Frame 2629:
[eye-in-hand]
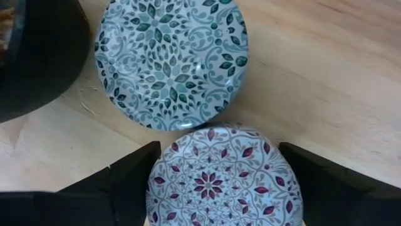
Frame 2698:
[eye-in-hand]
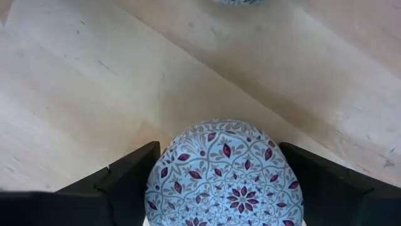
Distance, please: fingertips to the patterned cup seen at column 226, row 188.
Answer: roughly 0.036m
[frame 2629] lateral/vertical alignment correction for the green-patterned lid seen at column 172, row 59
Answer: left 0.021m, up 0.049m
